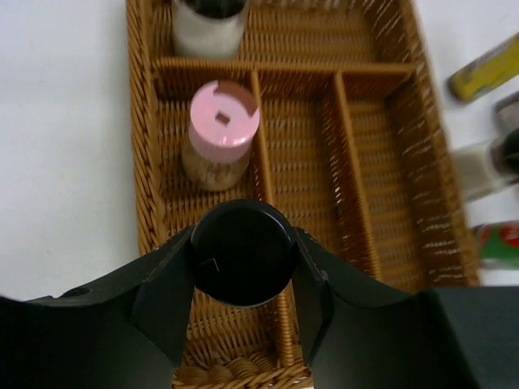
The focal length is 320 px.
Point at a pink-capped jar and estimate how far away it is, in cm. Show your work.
Position in the image: (224, 113)
Opposite edges: (189, 129), (251, 142)
Span in pixels = √((251 - 189)² + (142 - 129)²) = 63 px
Real span ≈ 4.3 cm
Depth = focal length · real span / span in pixels = 320 · 4.3 / 63 = 21.8 cm
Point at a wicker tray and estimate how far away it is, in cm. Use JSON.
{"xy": [352, 162], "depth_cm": 28.8}
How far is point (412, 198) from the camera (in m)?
0.344
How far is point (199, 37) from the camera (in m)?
0.269
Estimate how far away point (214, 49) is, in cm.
28.1
